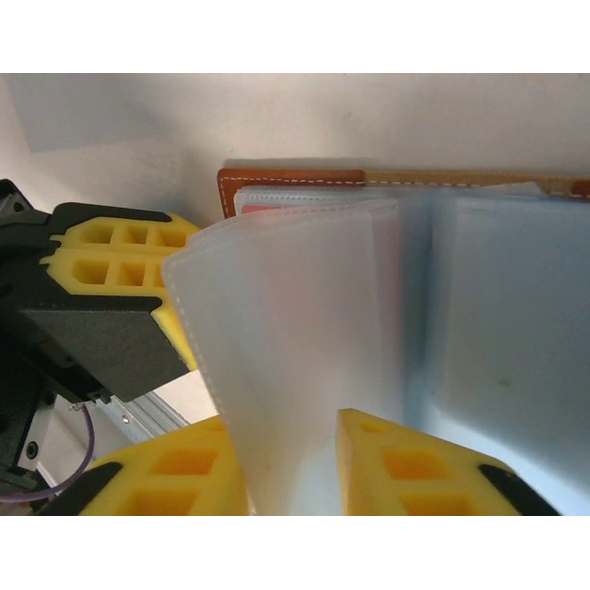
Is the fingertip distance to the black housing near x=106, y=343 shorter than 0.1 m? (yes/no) yes
